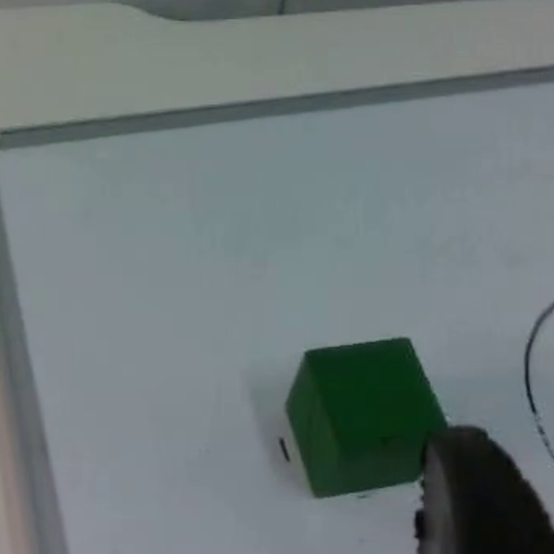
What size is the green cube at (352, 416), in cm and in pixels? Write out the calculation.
Real size ~ 6.8 cm
Endpoints: (291, 429), (435, 401)
Size in the image = sqrt((435 - 291)**2 + (429 - 401)**2) = 147 px
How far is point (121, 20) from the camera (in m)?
0.673
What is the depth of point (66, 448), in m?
0.446
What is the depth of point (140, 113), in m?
0.607
